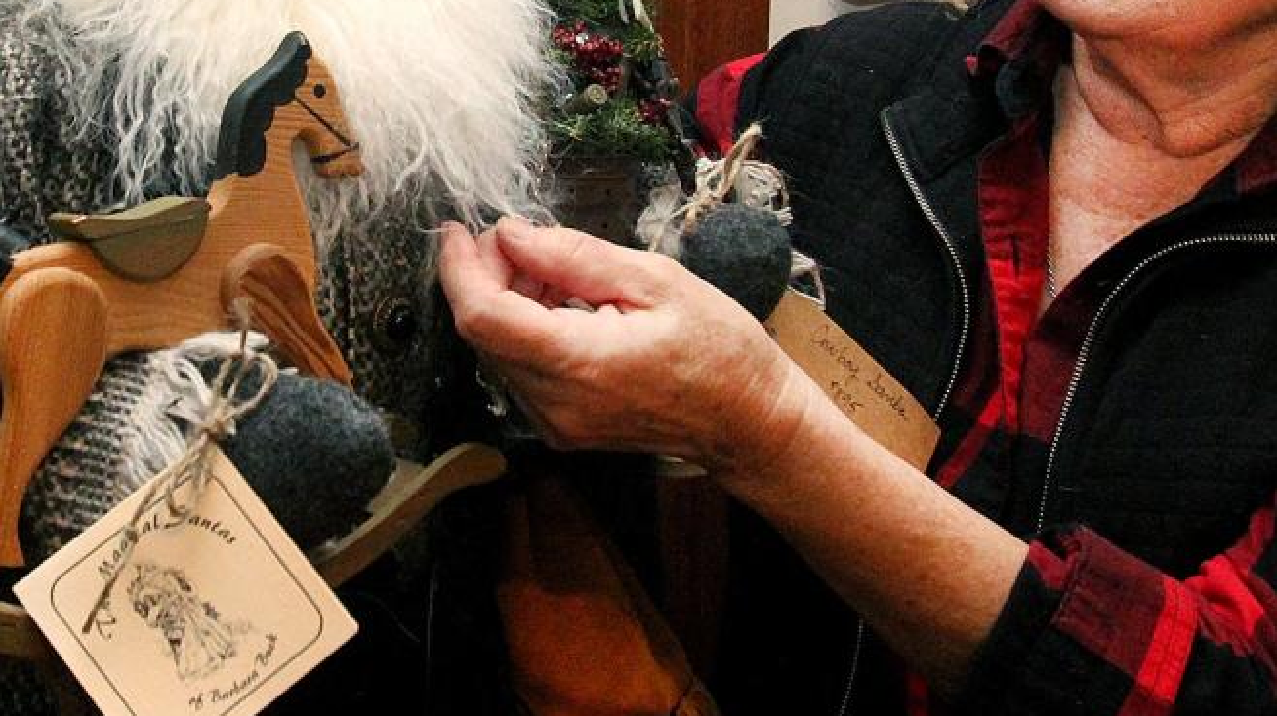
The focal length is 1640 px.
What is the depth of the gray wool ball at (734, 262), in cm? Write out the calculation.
Edges: (690, 222), (787, 292)
Actual span ≈ 6.7 cm
Span in the image = √((787 - 690)² + (292 - 222)²) = 120 px
Distance from the camera = focal length · actual span / span in the image = 1640 · 6.7 / 120 = 91.6 cm
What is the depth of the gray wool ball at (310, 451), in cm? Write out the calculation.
Edges: (255, 403), (368, 516)
Actual span ≈ 7.0 cm
Span in the image = √((368 - 255)² + (516 - 403)²) = 160 px
Distance from the camera = focal length · actual span / span in the image = 1640 · 7.0 / 160 = 71.8 cm
